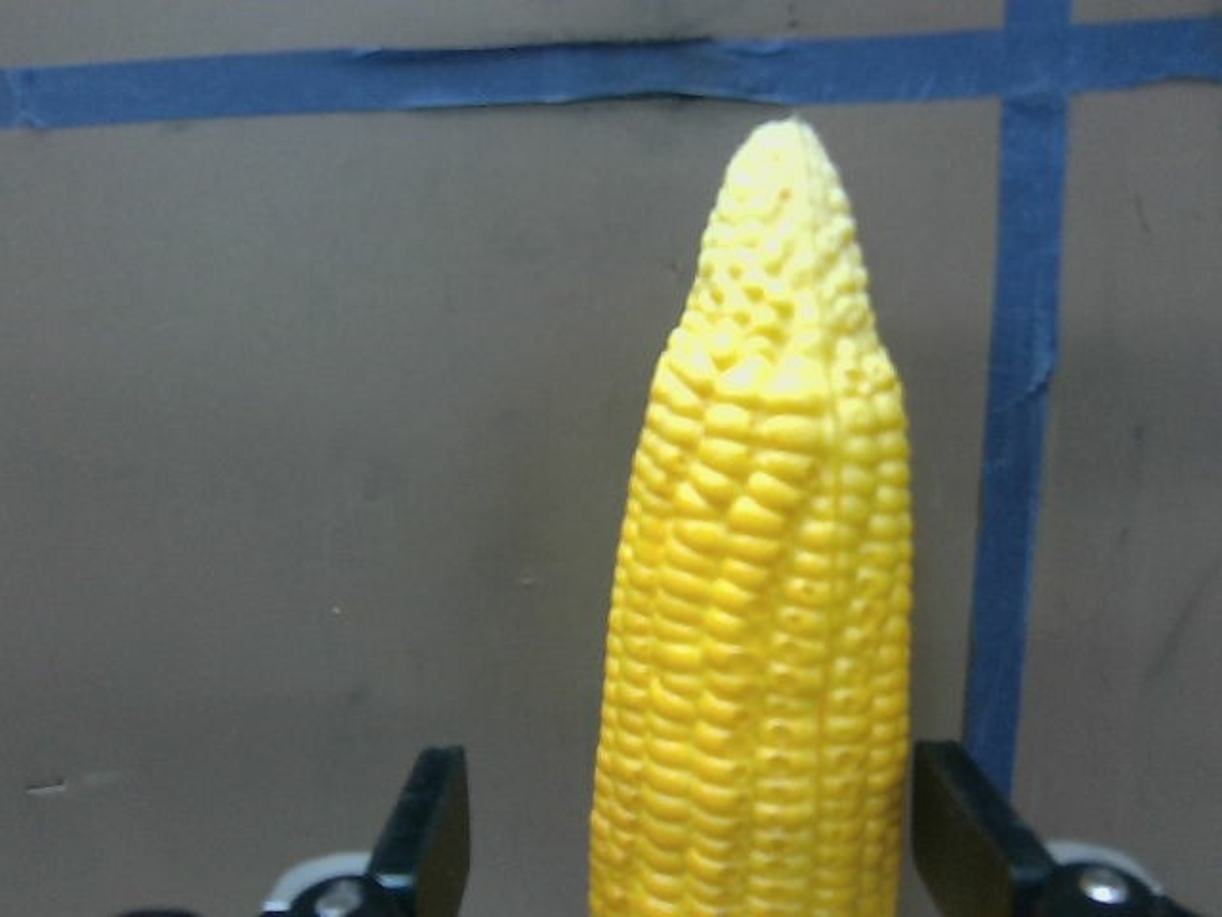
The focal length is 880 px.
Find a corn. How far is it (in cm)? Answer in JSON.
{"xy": [753, 744], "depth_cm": 12.1}
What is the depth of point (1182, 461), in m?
0.150
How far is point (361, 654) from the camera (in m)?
0.175
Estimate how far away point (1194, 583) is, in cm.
15.5
